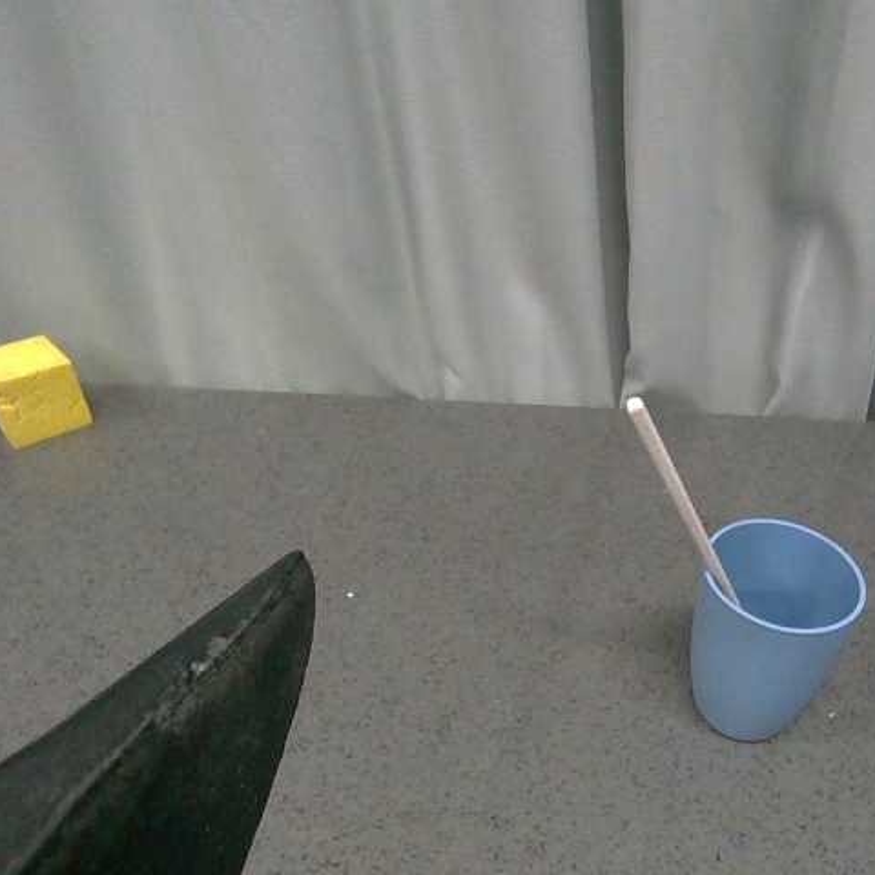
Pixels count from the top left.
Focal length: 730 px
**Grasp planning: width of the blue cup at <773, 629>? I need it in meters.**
0.071 meters.

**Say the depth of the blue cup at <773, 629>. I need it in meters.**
0.325 meters.

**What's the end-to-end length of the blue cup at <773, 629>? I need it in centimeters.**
11.9 centimeters.

